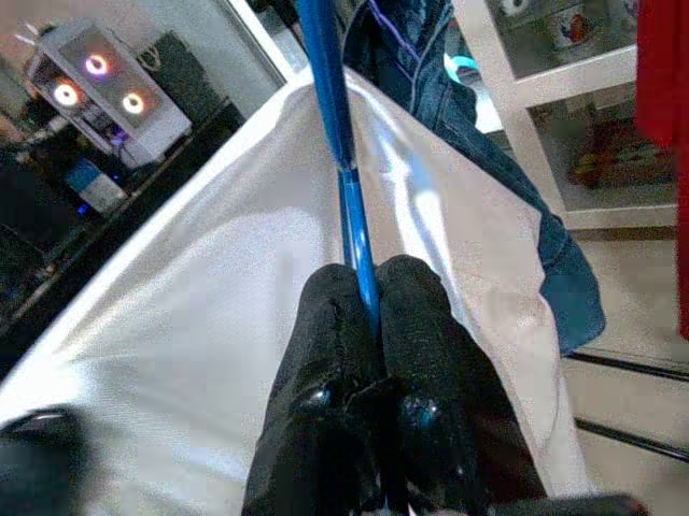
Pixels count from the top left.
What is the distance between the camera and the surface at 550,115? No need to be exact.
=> Roughly 38 inches
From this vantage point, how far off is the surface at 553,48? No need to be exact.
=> Roughly 35 inches
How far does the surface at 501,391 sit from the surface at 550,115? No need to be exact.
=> Roughly 42 inches
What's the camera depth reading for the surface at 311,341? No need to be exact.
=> Roughly 3 inches
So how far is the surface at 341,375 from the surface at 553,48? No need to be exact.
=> Roughly 40 inches
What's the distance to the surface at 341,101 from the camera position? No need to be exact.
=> Roughly 3 inches
